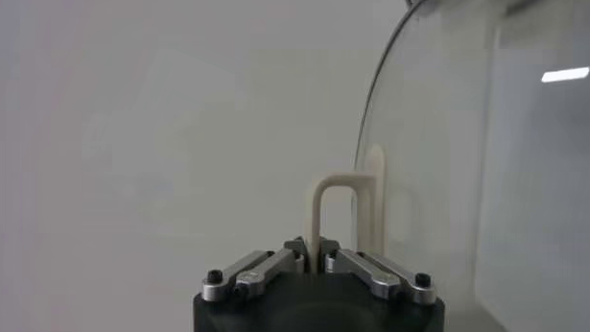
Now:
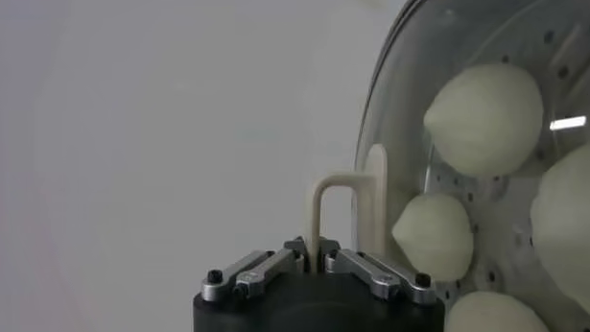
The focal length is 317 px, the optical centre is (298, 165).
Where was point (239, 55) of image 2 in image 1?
out of view
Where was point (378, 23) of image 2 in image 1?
out of view
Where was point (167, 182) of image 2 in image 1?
out of view
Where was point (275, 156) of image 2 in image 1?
out of view
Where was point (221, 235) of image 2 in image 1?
[276, 15]
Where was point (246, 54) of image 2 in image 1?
out of view
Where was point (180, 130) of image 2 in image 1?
out of view
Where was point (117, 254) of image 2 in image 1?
[191, 31]
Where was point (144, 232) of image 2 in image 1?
[212, 12]
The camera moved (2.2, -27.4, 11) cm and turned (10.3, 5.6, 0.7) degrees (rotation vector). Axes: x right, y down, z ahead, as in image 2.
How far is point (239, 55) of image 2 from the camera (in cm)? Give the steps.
Same point in image 1: out of view, so can't triangulate
Estimated depth ~ 50.7 cm
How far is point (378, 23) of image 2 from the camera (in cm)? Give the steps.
Same point in image 1: out of view, so can't triangulate
Estimated depth ~ 50.4 cm
